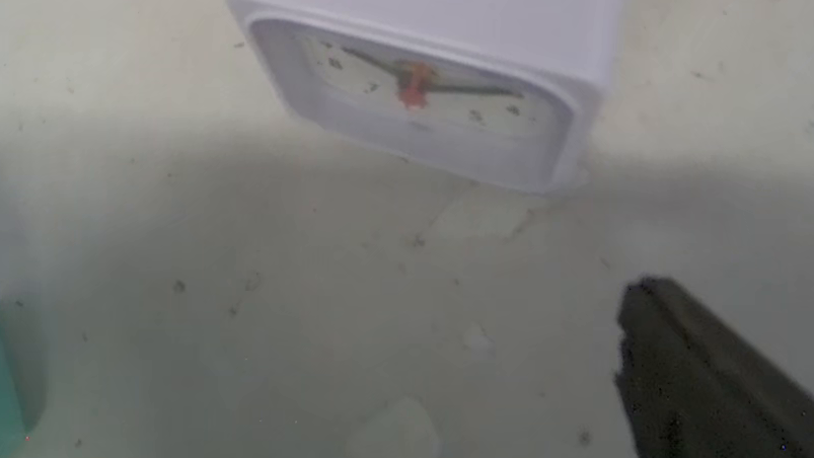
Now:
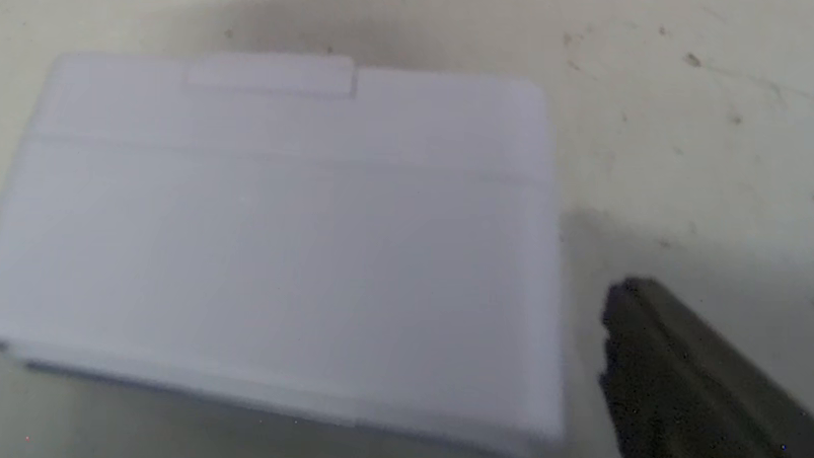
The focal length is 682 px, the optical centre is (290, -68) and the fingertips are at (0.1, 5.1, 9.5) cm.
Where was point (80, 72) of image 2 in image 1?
out of view
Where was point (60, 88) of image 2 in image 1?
out of view
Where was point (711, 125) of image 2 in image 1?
out of view
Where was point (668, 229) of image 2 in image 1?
[702, 65]
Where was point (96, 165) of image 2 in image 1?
out of view
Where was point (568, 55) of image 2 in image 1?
out of view
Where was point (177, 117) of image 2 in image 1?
out of view
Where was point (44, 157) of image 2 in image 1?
out of view
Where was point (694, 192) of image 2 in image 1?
[730, 42]
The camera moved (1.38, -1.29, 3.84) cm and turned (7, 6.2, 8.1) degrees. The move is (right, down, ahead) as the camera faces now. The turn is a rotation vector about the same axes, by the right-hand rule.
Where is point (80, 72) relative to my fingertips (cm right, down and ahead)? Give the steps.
Match in image 1: out of view, so can't triangulate
Estimated depth ~ 8.3 cm
Right of the camera = (x - centre x) * depth / focal length = (80 - 290) * 8.3 / 682 = -2.6 cm
Down from the camera = (y - centre y) * depth / focal length = (72 - (-68)) * 8.3 / 682 = 1.7 cm
Offset = (right, down, depth) - fingertips = (-2.6, 1.7, 8.3) - (0.1, 5.1, 9.5) = (-2.7, -3.4, -1.2) cm
Between the fingers? no
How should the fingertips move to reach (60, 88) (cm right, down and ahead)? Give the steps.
Match in image 1: out of view, so can't triangulate
Estimated depth ~ 8.2 cm
Right of the camera = (x - centre x) * depth / focal length = (60 - 290) * 8.2 / 682 = -2.8 cm
Down from the camera = (y - centre y) * depth / focal length = (88 - (-68)) * 8.2 / 682 = 1.9 cm
Offset = (right, down, depth) - fingertips = (-2.8, 1.9, 8.2) - (0.1, 5.1, 9.5) = (-2.9, -3.2, -1.3) cm
Between the fingers? no
